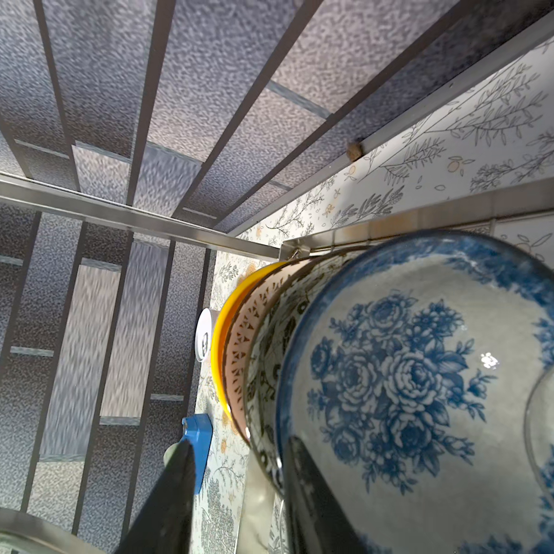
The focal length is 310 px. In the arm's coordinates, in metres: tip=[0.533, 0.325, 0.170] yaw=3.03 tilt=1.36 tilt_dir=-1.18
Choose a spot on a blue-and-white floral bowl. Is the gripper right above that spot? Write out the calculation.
Blue-and-white floral bowl: at (426, 341)
Where the gripper would land: (428, 466)
Error right in the image ~ 0.016 m
Error up in the image ~ 0.043 m
Image right, in the arm's axes = (cos(yaw), sin(yaw)) = (cos(3.03), sin(3.03)) = (-0.994, 0.111)
Image up, in the arm's axes = (-sin(yaw), cos(yaw)) = (-0.111, -0.994)
Move = error right * image right + error up * image up = 0.016 * (-0.994, 0.111) + 0.043 * (-0.111, -0.994) = (-0.021, -0.041) m
Goal = tip + move = (0.533, 0.325) + (-0.021, -0.041) = (0.512, 0.284) m
Length of the move = sqrt((-0.021)**2 + (-0.041)**2) = 0.046 m
Lined up (within 0.02 m)? 0.046 >= 0.02, so no
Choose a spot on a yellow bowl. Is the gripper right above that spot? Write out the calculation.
Yellow bowl: at (232, 304)
Where the gripper would land: (428, 466)
Error right in the image ~ -0.051 m
Error up in the image ~ 0.079 m
Image right, in the arm's axes = (cos(yaw), sin(yaw)) = (cos(3.03), sin(3.03)) = (-0.994, 0.111)
Image up, in the arm's axes = (-sin(yaw), cos(yaw)) = (-0.111, -0.994)
Move = error right * image right + error up * image up = -0.051 * (-0.994, 0.111) + 0.079 * (-0.111, -0.994) = (0.042, -0.084) m
Goal = tip + move = (0.533, 0.325) + (0.042, -0.084) = (0.575, 0.241) m
Length of the move = sqrt(0.042**2 + (-0.084)**2) = 0.094 m
Lined up (within 0.02 m)? 0.094 >= 0.02, so no
